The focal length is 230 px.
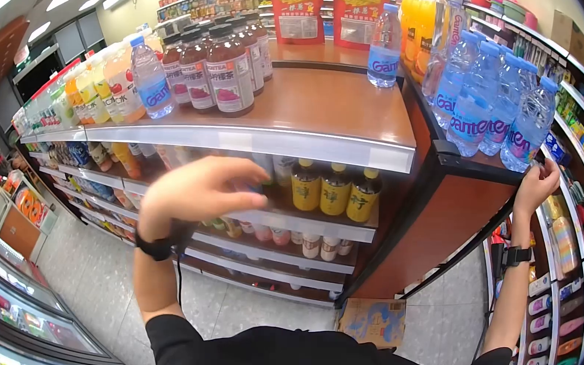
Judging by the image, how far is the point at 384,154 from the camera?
0.34 m

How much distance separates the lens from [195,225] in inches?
12.17

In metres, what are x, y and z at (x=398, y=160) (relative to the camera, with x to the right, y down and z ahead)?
(0.170, -0.035, 0.333)

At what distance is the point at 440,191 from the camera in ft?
1.05

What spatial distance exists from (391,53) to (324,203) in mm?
380

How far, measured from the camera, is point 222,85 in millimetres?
345

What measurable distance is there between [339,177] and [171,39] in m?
0.47

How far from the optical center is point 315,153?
1.162 ft

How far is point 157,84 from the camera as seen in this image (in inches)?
15.20

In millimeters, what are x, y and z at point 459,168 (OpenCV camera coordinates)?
(260, -22, 281)

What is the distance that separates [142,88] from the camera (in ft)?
1.21

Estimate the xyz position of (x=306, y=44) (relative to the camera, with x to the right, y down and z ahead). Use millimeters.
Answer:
(54, -476, 681)

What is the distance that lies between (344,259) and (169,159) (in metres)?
0.70

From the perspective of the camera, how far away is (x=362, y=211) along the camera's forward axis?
0.50m

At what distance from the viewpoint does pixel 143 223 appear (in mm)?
225

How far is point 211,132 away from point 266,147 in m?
0.12

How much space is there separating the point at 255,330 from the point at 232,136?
15.74 inches
